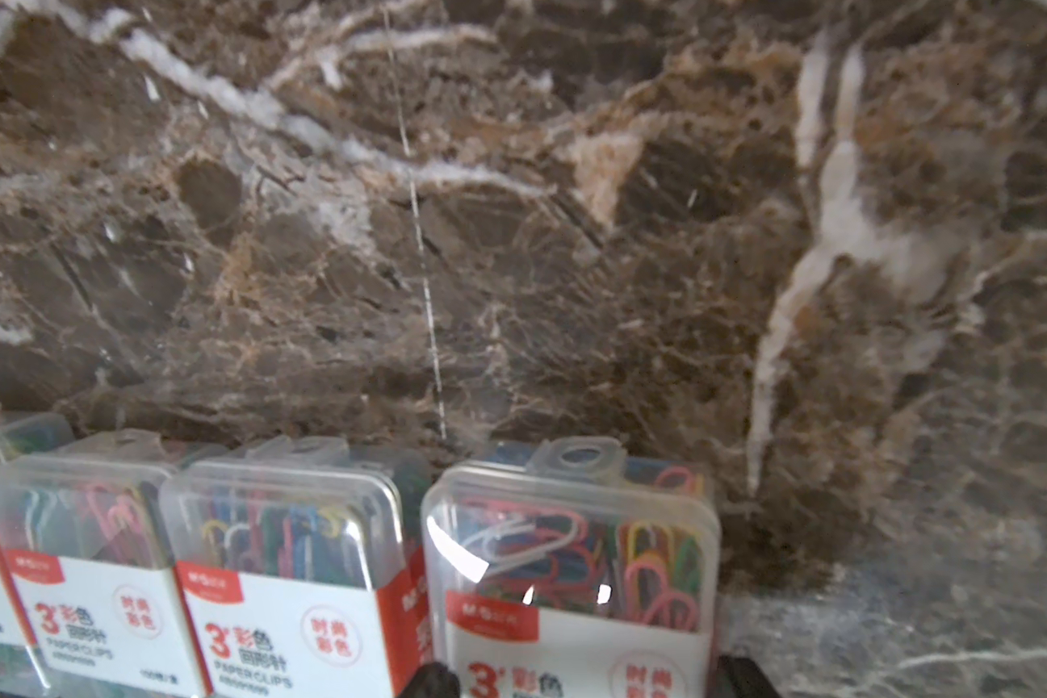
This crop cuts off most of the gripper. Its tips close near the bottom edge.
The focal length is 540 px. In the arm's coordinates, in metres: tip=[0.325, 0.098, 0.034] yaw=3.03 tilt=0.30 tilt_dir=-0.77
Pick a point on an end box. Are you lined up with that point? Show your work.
End box: pixel (572, 611)
Spot straight below the gripper: (587, 689)
Gap right in the image ~ -0.003 m
Gap up in the image ~ 0.015 m
Image right, in the arm's axes = (cos(yaw), sin(yaw)) = (cos(3.03), sin(3.03)) = (-0.994, 0.111)
Image up, in the arm's axes = (-sin(yaw), cos(yaw)) = (-0.111, -0.994)
Move = gap right * image right + gap up * image up = -0.003 * (-0.994, 0.111) + 0.015 * (-0.111, -0.994) = (0.001, -0.015) m
Target = tip + move = (0.325, 0.098) + (0.001, -0.015) = (0.326, 0.083) m
Length of the move = sqrt(0.001**2 + (-0.015)**2) = 0.015 m
Lined up (within 0.02 m)? 0.015 < 0.02, so yes
